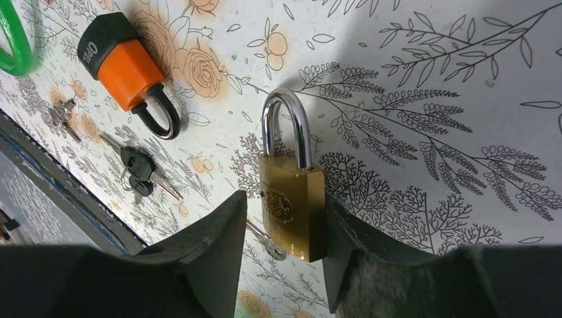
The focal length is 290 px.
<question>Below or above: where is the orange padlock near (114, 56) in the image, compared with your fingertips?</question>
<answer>above</answer>
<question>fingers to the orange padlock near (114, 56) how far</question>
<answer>approx. 119 millimetres</answer>
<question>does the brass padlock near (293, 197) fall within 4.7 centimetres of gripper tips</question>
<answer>yes</answer>
